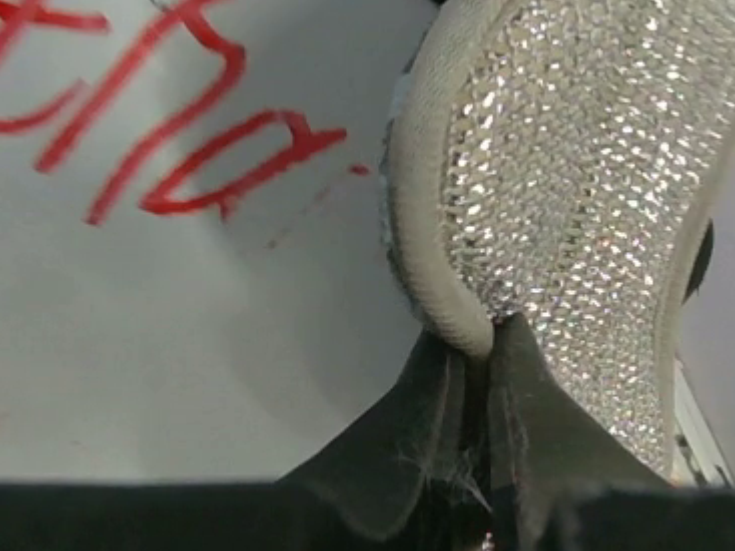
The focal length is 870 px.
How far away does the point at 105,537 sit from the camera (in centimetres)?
3.5

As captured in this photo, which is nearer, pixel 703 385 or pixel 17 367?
pixel 17 367

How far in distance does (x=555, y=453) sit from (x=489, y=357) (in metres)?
0.035

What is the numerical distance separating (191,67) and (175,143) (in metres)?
0.014

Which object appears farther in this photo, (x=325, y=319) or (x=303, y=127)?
(x=325, y=319)

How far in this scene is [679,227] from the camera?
0.155m

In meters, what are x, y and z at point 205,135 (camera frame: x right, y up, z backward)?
(-0.026, 0.023, -0.147)

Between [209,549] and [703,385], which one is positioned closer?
[209,549]

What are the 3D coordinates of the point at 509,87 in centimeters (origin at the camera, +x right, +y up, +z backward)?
(2.2, 2.9, -13.0)

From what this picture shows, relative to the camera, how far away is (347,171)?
0.502 ft

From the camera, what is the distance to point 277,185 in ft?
0.502

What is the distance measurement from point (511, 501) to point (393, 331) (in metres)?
0.102

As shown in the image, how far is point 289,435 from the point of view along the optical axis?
0.187m

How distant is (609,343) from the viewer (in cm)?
15.5

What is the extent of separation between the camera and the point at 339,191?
0.155 metres

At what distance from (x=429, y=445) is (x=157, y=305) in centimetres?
8.7

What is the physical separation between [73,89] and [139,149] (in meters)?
0.014

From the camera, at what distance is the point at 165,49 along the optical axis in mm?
138

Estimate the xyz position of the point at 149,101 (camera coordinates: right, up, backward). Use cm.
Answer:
(-3.4, 2.8, -14.2)

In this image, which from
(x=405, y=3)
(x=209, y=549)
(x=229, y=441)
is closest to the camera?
(x=209, y=549)

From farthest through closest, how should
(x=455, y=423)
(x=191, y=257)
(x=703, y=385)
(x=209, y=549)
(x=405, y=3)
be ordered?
(x=703, y=385)
(x=191, y=257)
(x=405, y=3)
(x=455, y=423)
(x=209, y=549)

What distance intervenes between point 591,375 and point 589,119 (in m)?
0.047

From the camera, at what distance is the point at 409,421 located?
97 mm
